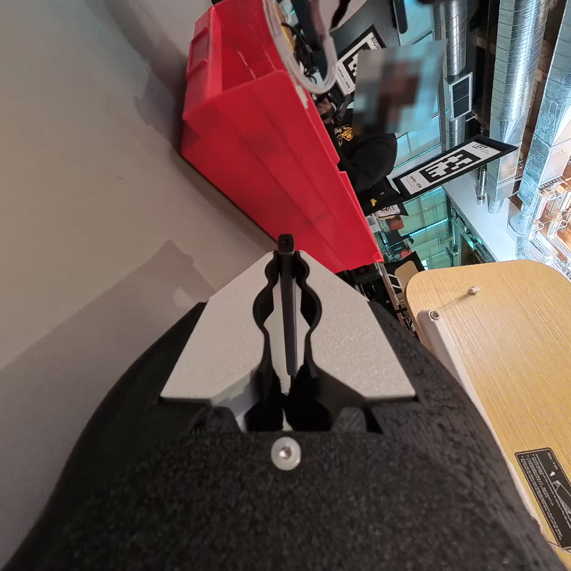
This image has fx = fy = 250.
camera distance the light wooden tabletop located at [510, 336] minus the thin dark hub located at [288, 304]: 6.4 inches
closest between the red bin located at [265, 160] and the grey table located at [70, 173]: The grey table
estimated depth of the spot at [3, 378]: 3.1 inches
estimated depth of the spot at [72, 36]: 6.0 inches
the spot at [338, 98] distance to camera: 57.2 inches
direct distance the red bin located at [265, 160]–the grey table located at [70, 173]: 5.2 inches
